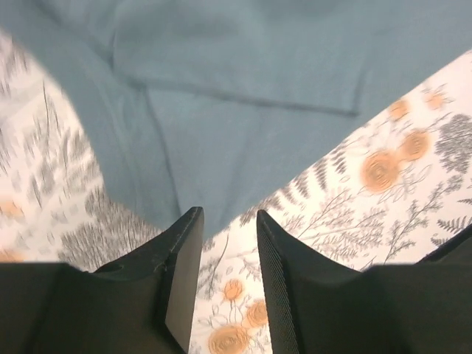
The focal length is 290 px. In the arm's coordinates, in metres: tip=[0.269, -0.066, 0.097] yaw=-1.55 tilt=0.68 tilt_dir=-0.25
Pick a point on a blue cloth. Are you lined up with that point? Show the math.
Blue cloth: at (207, 101)
Where the gripper would land if lowered straight down: (205, 177)
Gap right in the picture ≈ 0.002 m
Gap up in the picture ≈ 0.060 m
Picture right, in the arm's axes = (cos(yaw), sin(yaw)) = (cos(-1.55), sin(-1.55)) = (0.021, -1.000)
Picture up, in the arm's axes = (-sin(yaw), cos(yaw)) = (1.000, 0.021)
Move = gap right * picture right + gap up * picture up = 0.002 * (0.021, -1.000) + 0.060 * (1.000, 0.021) = (0.060, -0.001) m
Goal = tip + move = (0.269, -0.066) + (0.060, -0.001) = (0.329, -0.067) m
Length of the move = sqrt(0.060^2 + (-0.001)^2) = 0.060 m
Lined up (within 0.02 m)? 0.060 >= 0.02, so no
